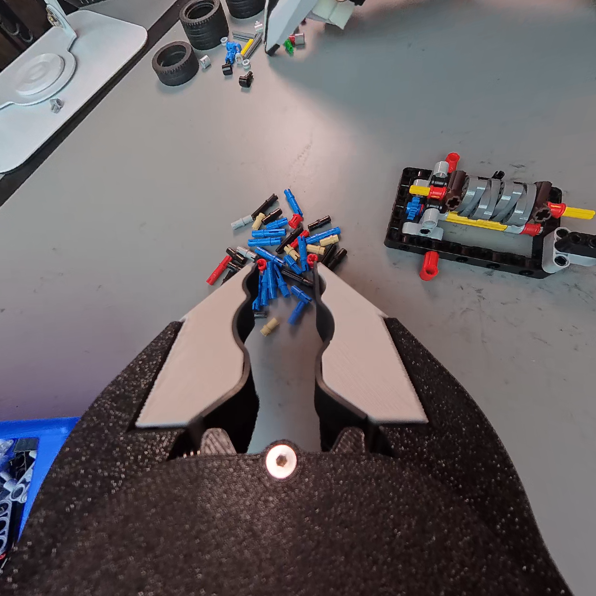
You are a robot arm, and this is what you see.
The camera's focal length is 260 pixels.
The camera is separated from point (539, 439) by 13 cm.
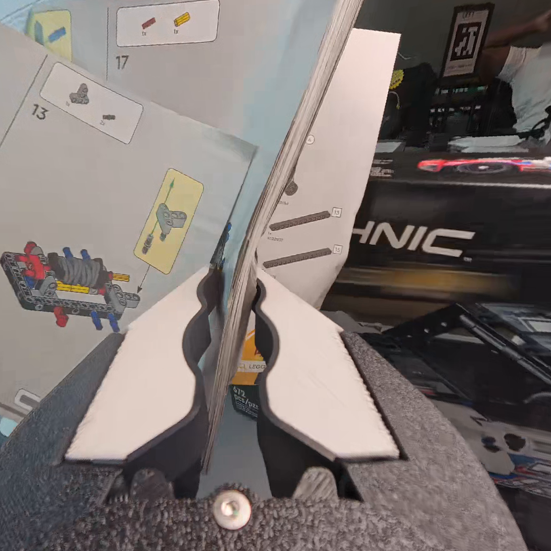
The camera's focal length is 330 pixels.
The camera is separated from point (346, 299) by 21 cm.
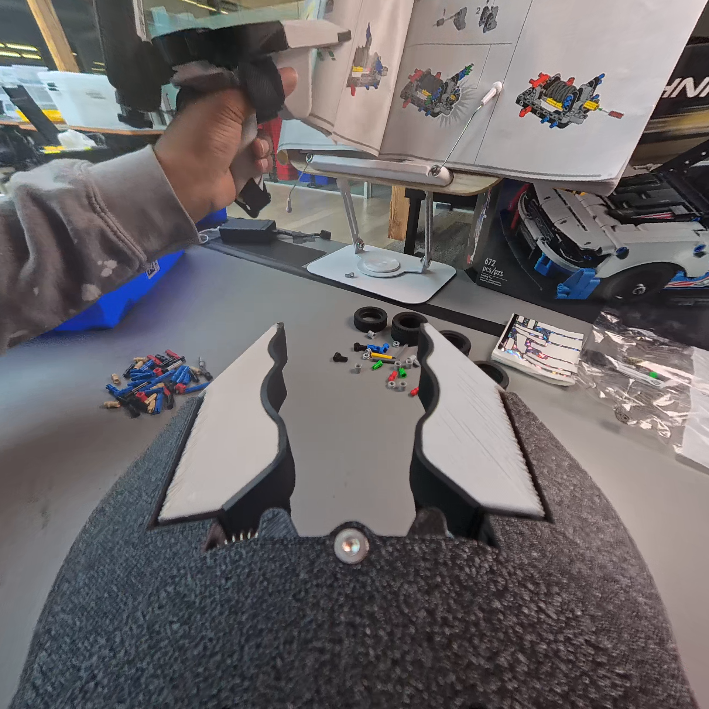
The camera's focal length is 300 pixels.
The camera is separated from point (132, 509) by 6 cm.
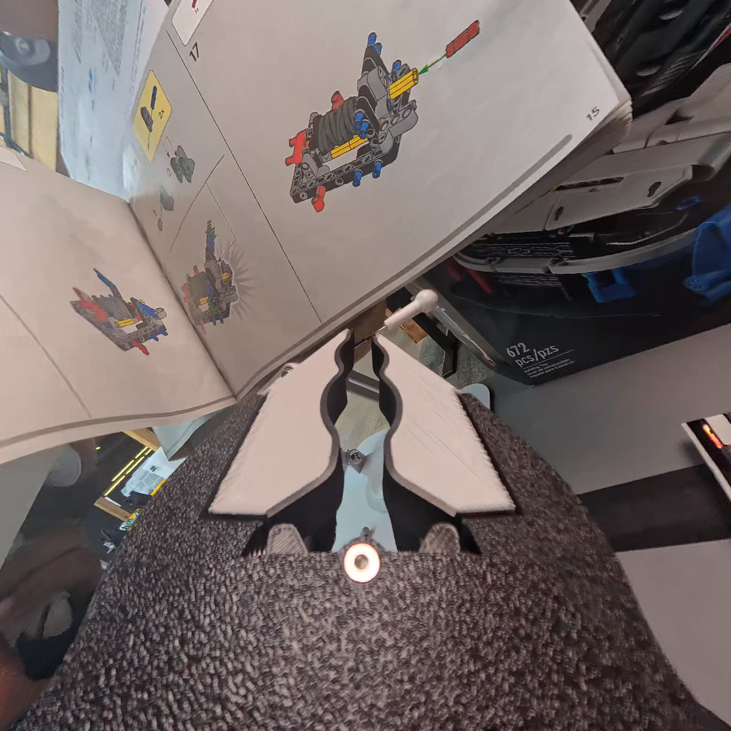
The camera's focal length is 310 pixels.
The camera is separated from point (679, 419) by 16 cm.
